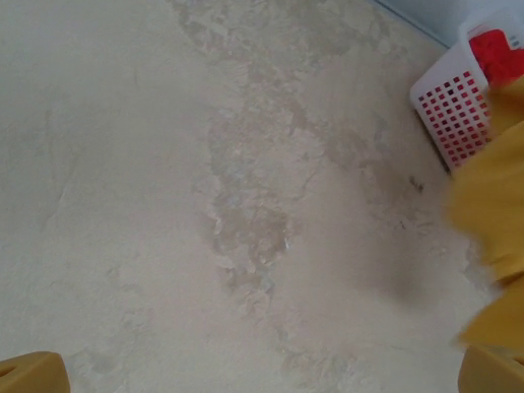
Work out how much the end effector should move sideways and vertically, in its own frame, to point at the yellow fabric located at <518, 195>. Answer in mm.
Right by 206 millimeters; down by 47 millimeters.
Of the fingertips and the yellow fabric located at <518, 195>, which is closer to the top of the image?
The yellow fabric located at <518, 195>.
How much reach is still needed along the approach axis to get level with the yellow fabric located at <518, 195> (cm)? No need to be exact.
22 centimeters.
